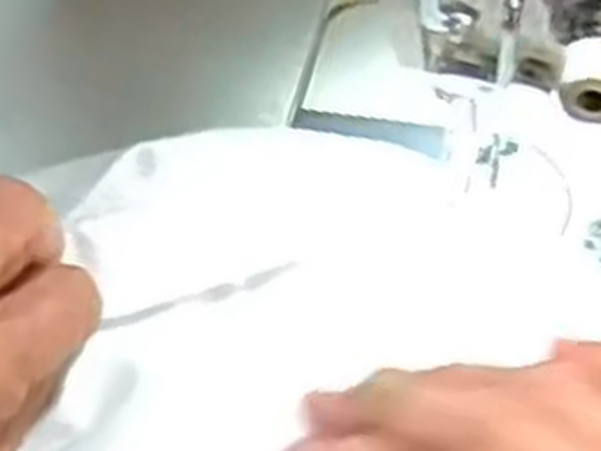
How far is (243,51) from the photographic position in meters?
0.474

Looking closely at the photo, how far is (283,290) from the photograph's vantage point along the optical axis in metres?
0.403

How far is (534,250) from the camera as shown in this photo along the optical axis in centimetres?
40.9

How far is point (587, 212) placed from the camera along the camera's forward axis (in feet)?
1.370

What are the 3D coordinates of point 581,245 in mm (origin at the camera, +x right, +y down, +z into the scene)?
(88, 6, 409)

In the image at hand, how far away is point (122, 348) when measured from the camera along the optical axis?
37.6 centimetres

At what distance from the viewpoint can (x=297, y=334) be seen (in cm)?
39.4

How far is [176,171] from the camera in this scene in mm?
390

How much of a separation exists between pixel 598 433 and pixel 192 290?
173 millimetres

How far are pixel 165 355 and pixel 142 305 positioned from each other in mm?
20

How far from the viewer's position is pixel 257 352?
1.262 ft

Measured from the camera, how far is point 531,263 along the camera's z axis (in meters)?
0.407

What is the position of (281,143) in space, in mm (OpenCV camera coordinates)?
(-5, -24, 405)

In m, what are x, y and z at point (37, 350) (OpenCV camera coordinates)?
(-0.062, 0.030, 0.327)
